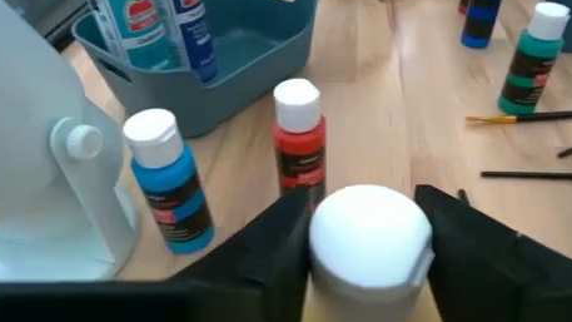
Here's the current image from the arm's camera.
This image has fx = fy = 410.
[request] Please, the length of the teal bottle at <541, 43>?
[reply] About 0.100 m.
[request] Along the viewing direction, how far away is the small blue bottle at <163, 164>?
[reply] About 0.220 m.
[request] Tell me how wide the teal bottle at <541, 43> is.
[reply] About 0.031 m.
